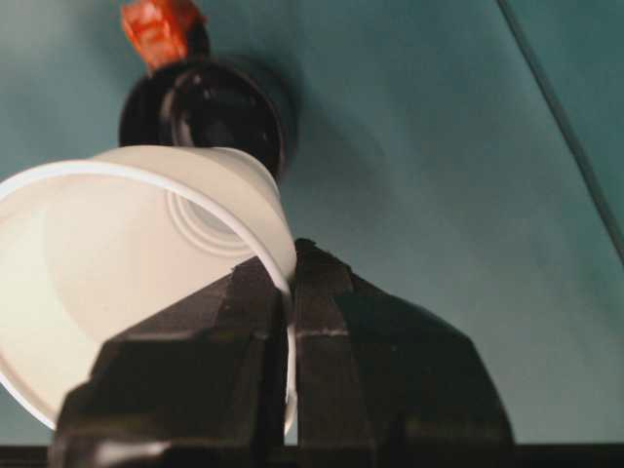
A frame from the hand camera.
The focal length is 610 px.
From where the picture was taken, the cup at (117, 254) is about 16cm away.
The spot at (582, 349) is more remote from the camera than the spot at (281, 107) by 7cm.
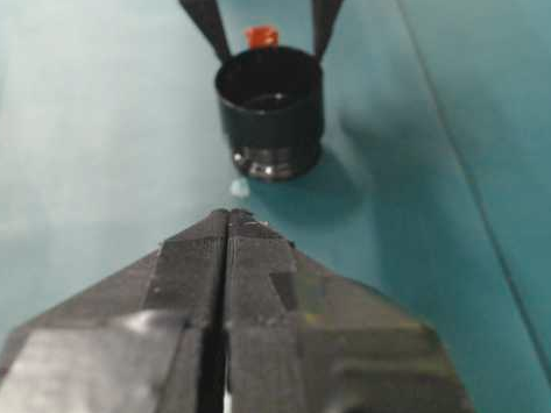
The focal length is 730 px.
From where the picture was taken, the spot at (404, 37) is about 61cm away.
